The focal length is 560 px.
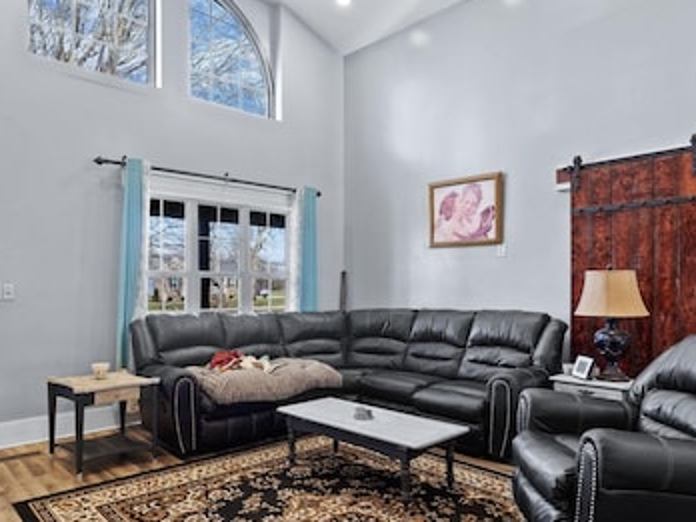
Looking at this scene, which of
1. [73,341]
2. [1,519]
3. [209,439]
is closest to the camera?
[1,519]

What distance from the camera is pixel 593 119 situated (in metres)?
4.61

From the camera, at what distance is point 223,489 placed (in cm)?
316

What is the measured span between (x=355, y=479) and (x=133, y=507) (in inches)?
50.4

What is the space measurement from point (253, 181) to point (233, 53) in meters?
1.37

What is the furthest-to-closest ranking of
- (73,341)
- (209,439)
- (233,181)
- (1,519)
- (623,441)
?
(233,181) → (73,341) → (209,439) → (1,519) → (623,441)

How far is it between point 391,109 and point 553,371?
3347 millimetres

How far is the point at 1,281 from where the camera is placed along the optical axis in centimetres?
414

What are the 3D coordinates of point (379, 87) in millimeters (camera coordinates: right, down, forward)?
(342, -1931, 6331)

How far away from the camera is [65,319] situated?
445cm

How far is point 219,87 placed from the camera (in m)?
5.74

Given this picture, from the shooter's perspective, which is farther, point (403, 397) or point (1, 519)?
point (403, 397)

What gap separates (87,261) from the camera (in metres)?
4.60

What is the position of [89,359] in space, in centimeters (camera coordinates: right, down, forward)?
(-217, 83, 458)

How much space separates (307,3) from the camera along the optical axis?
6066 mm

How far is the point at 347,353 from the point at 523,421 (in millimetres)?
2758

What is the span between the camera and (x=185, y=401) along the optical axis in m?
3.74

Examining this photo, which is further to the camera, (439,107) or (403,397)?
(439,107)

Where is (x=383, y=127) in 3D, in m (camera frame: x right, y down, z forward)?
(0.38, -1.47, 6.26)

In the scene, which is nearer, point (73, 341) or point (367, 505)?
point (367, 505)

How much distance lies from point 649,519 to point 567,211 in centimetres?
306

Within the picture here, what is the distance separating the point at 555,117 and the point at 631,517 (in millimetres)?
3595

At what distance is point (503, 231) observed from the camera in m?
5.11
